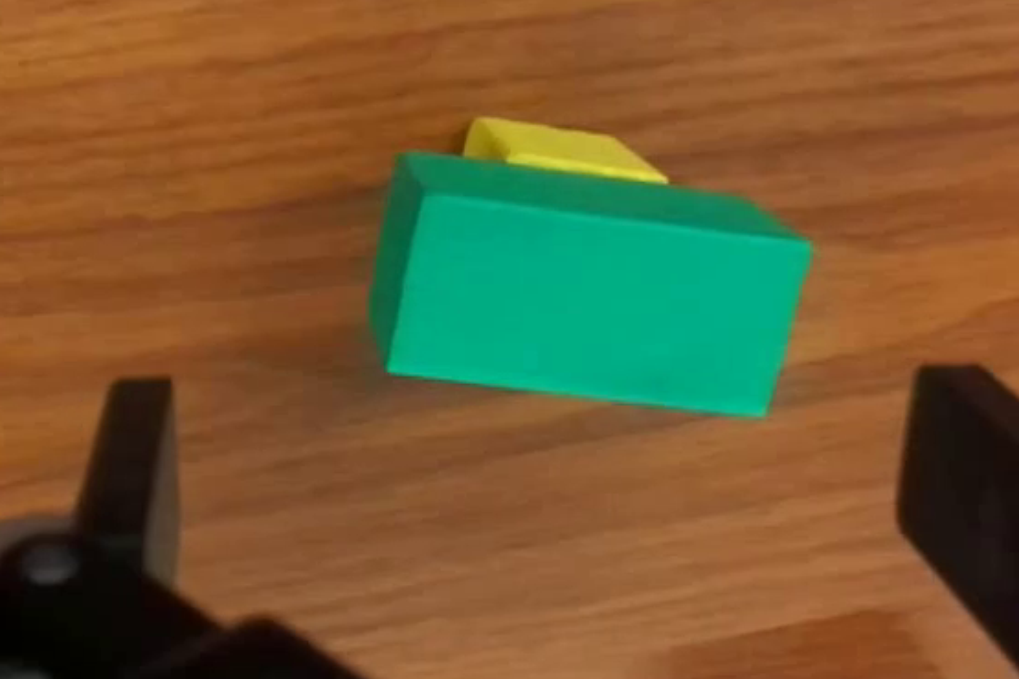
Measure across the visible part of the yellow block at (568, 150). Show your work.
Actual size: about 3.3 cm
Edge pixels: (465, 135), (650, 163)
Size in the image = sqrt((650 - 465)^2 + (163 - 135)^2) = 187 px
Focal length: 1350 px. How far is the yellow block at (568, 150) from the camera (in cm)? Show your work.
Depth = focal length * actual size / size in the image = 1350 * 3.3 / 187 = 23.8 cm
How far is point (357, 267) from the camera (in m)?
0.260
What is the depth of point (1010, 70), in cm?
25.6
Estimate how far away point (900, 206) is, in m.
0.263
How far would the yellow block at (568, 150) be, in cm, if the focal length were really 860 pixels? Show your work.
Depth = focal length * actual size / size in the image = 860 * 3.3 / 187 = 15.2 cm
